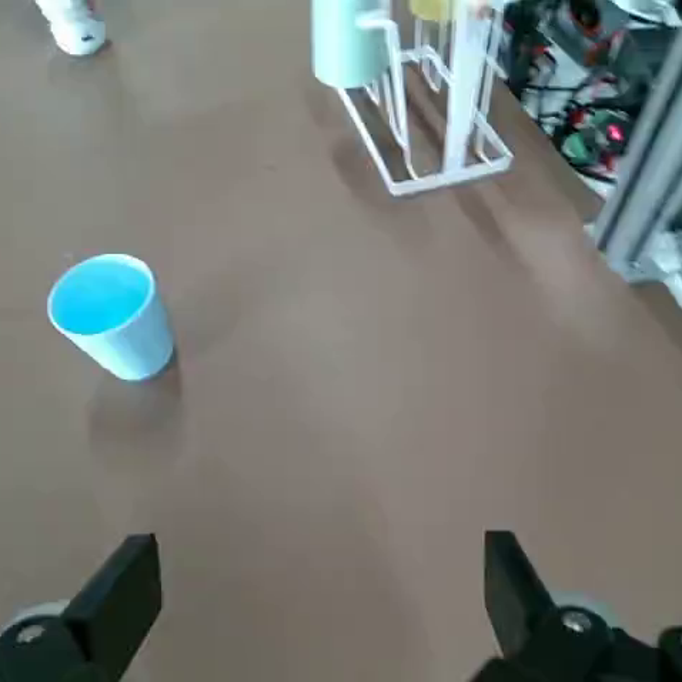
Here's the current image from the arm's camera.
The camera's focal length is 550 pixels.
Distance the end effector must still advance to draw even with the cup at (106, 307)? Give it in millimeters.
298 mm along the approach axis.

The cup at (106, 307): lateral and vertical shift needed to align the TCP? Give it in millimeters.
196 mm left and 48 mm up should do it.

